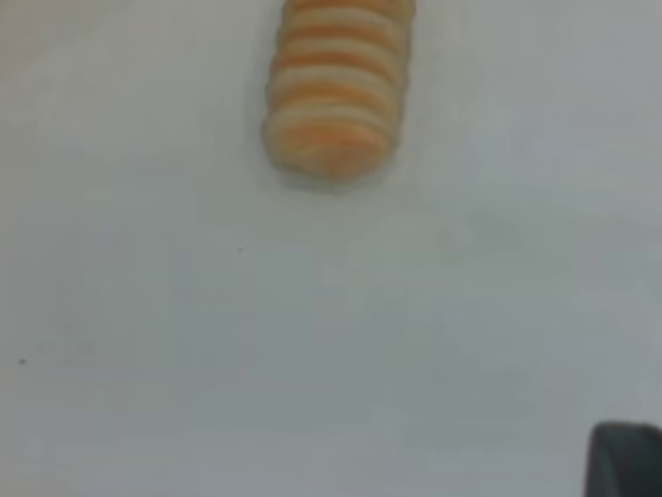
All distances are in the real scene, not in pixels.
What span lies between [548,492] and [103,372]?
185 millimetres

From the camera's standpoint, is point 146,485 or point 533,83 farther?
point 533,83

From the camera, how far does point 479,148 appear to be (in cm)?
51.0

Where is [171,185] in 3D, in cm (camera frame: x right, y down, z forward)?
(-7.2, -2.8, 49.1)

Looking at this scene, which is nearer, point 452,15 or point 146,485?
point 146,485

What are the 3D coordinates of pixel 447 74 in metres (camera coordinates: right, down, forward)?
(0.056, -0.084, 0.528)

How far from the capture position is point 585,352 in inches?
18.23

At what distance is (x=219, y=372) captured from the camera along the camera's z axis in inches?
17.72

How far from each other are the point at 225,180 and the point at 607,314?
178 millimetres

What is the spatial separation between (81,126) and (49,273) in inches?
3.01

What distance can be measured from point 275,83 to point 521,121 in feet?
0.389

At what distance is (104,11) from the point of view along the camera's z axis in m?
0.535

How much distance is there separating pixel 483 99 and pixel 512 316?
114 mm

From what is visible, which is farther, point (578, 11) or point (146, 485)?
point (578, 11)

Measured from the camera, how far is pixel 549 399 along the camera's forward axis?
45.2 cm

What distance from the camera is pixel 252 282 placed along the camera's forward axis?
1.545 ft

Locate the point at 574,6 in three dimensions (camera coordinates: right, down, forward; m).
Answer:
(0.122, -0.122, 0.553)

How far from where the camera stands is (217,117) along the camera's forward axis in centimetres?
50.9

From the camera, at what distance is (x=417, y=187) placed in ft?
1.634

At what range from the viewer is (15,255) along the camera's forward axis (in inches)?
18.51

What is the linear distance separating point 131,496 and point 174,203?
132 mm
